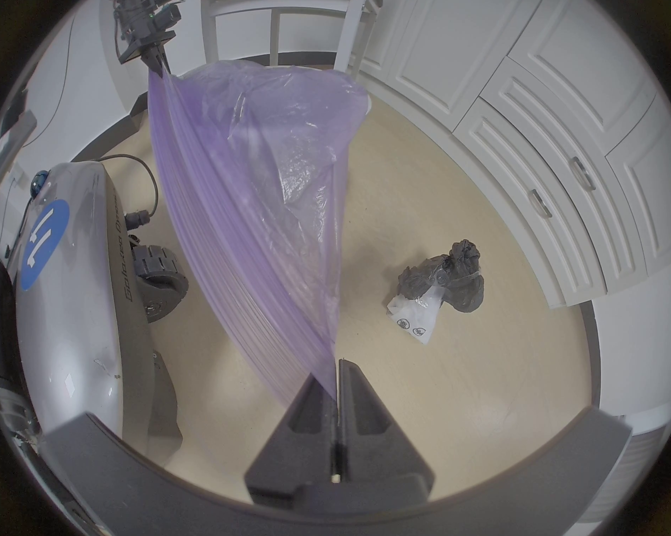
> Give the 3D distance separating point 419,111 and point 481,194. Measure in cm. No need to be exact.
approx. 43 cm
> I need to know which of point 240,392 and point 481,194 is farther from the camera.
point 481,194
> What depth would a depth sensor at the camera report for point 407,216 in cm? No need to be exact.
approx. 43 cm
